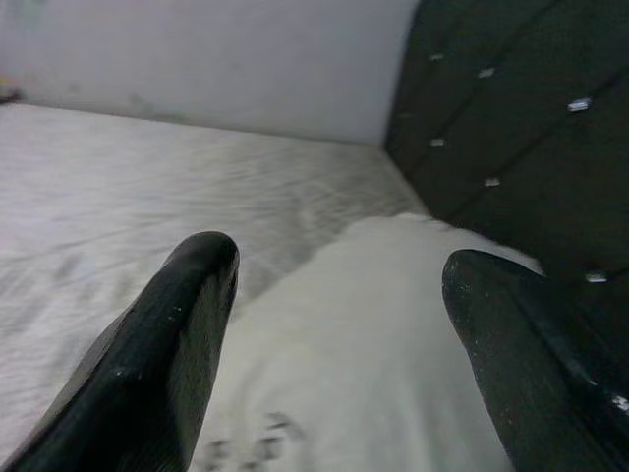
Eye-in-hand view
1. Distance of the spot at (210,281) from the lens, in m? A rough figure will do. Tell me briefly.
The spot at (210,281) lies at roughly 0.08 m from the camera.
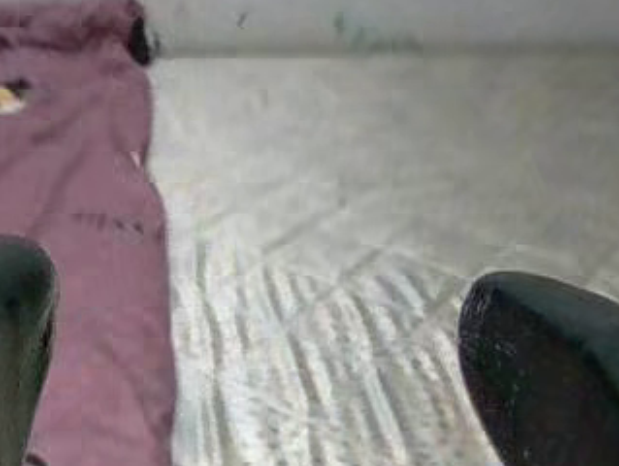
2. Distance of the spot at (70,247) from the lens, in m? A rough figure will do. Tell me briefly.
The spot at (70,247) lies at roughly 0.78 m from the camera.
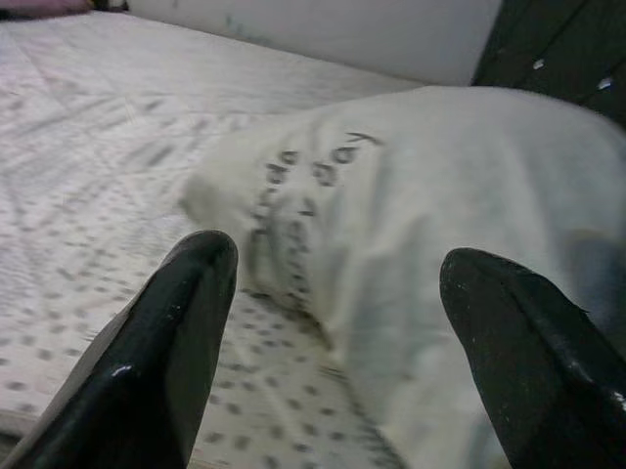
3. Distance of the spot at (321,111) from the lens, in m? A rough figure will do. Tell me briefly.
The spot at (321,111) lies at roughly 0.32 m from the camera.
